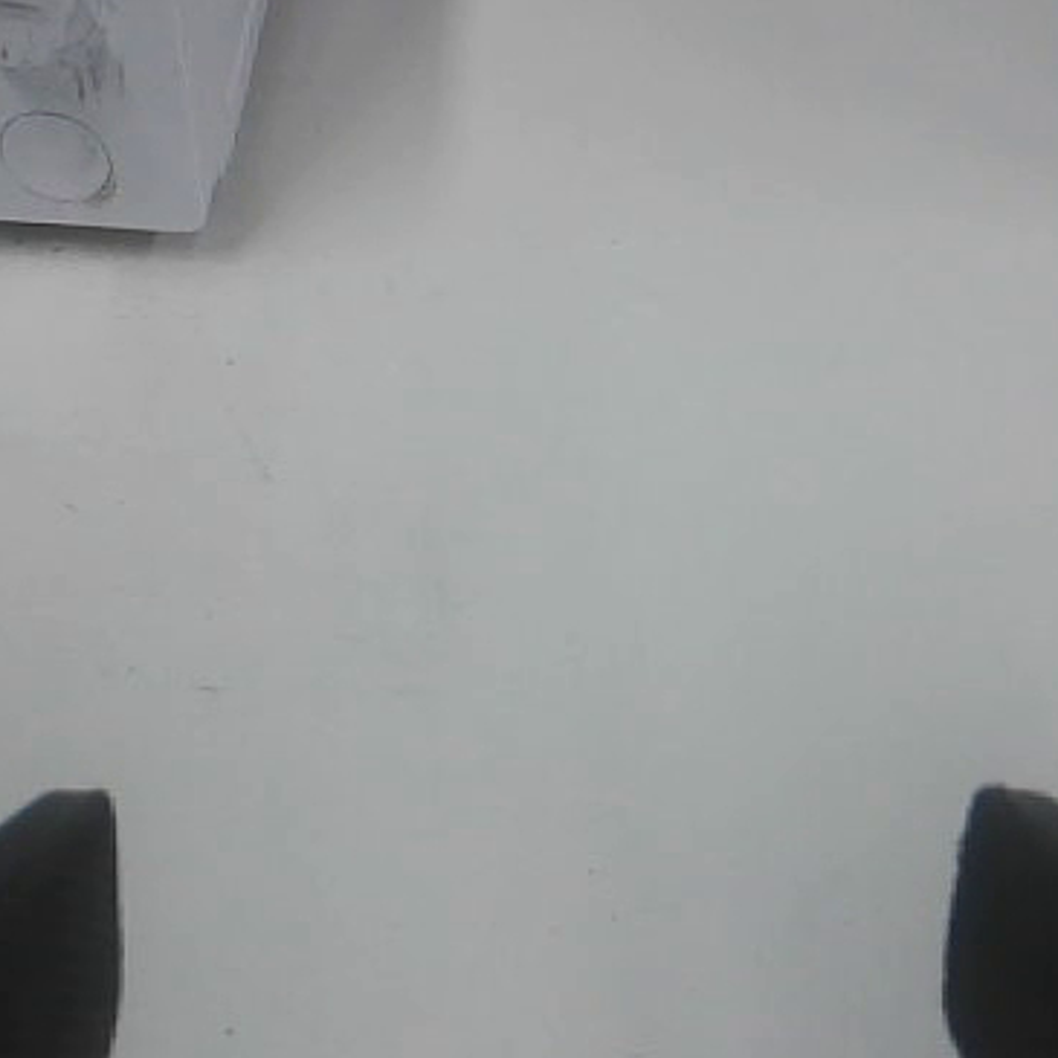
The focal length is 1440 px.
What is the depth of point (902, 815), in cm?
39.9
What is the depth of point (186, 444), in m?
0.467
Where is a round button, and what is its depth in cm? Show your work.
Pixel: (56, 155)
Edge pixels: (1, 157), (108, 157)
Apparent span = 108 − 1 = 107 px
Real span ≈ 3.5 cm
Depth = focal length × real span ÷ apparent span = 1440 × 3.5 ÷ 107 = 47.1 cm
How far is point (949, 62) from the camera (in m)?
0.642
